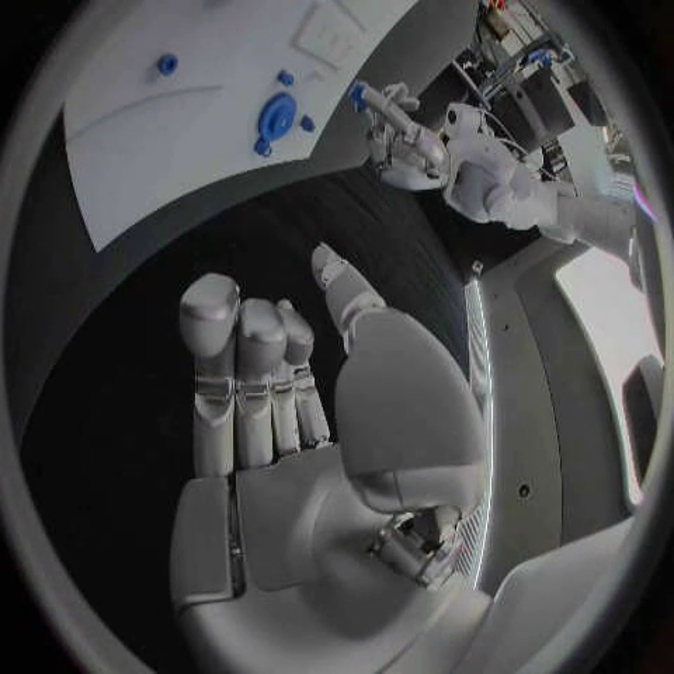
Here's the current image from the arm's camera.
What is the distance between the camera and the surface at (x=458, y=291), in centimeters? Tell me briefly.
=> The depth of the surface at (x=458, y=291) is 203.8 cm.
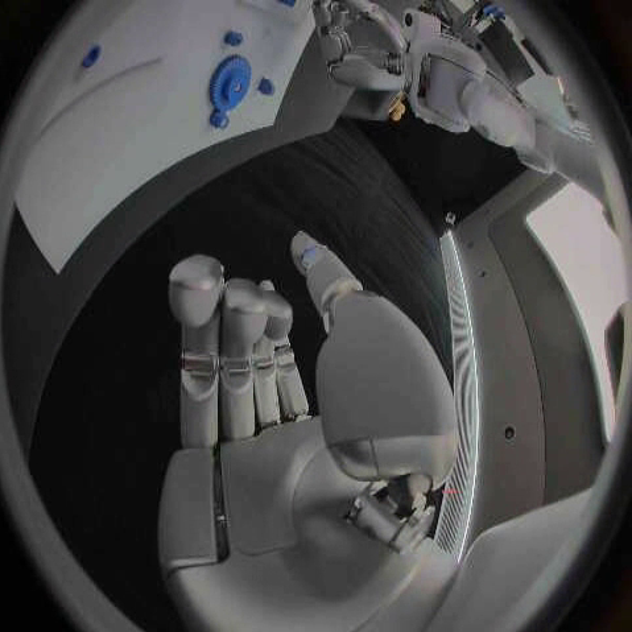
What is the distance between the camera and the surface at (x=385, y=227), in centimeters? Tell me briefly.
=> The depth of the surface at (x=385, y=227) is 129.7 cm.
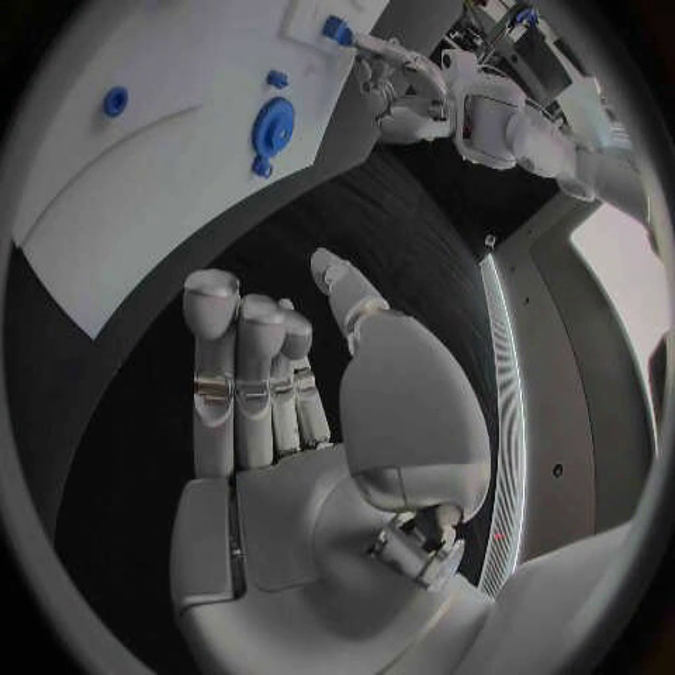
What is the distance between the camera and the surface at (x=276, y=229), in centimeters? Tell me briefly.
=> The depth of the surface at (x=276, y=229) is 79.7 cm.
